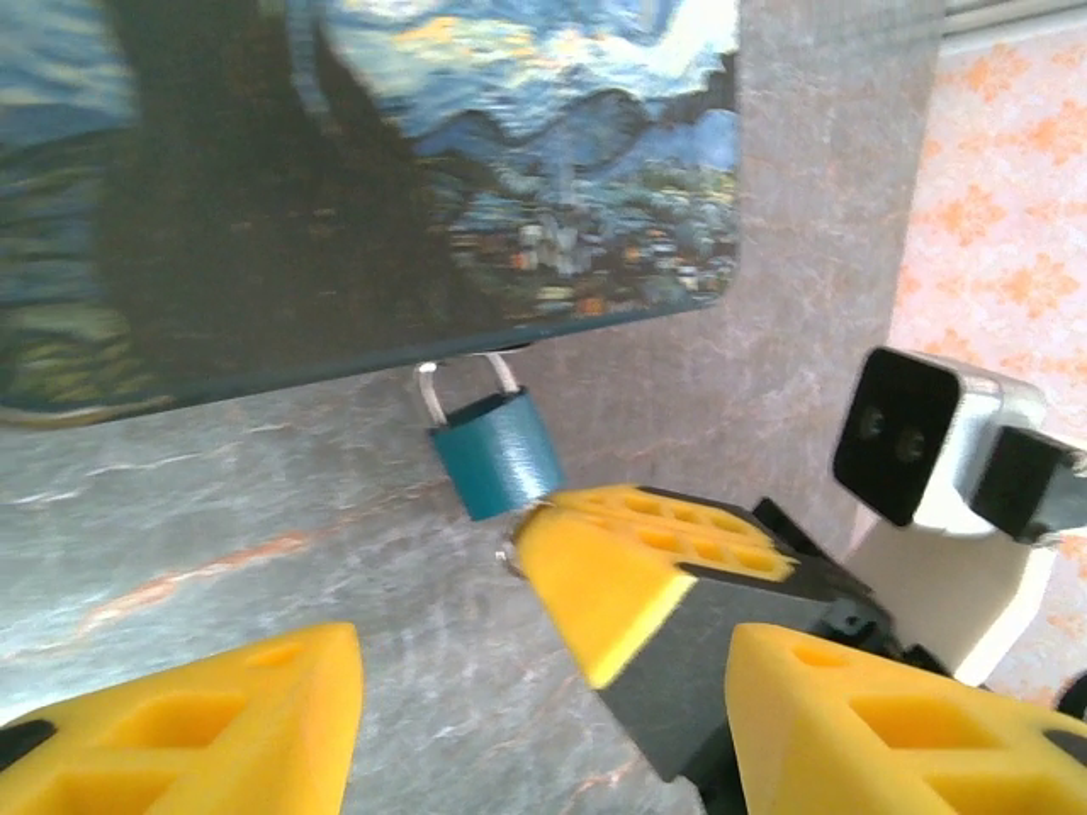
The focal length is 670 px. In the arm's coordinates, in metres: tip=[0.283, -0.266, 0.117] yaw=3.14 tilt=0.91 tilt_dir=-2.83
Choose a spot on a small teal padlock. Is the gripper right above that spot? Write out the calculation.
Small teal padlock: pixel (493, 445)
Going straight down, the gripper lands at: (208, 503)
Gap right in the image ~ 0.036 m
Gap up in the image ~ 0.016 m
Image right, in the arm's axes = (cos(yaw), sin(yaw)) = (cos(3.14), sin(3.14)) = (-1.000, 0.002)
Image up, in the arm's axes = (-sin(yaw), cos(yaw)) = (-0.002, -1.000)
Move = gap right * image right + gap up * image up = 0.036 * (-1.000, 0.002) + 0.016 * (-0.002, -1.000) = (-0.036, -0.016) m
New position = tip + move = (0.283, -0.266) + (-0.036, -0.016) = (0.247, -0.282) m
Distance to move = sqrt((-0.036)**2 + (-0.016)**2) = 0.039 m
Lined up (within 0.02 m)? 0.039 >= 0.02, so no
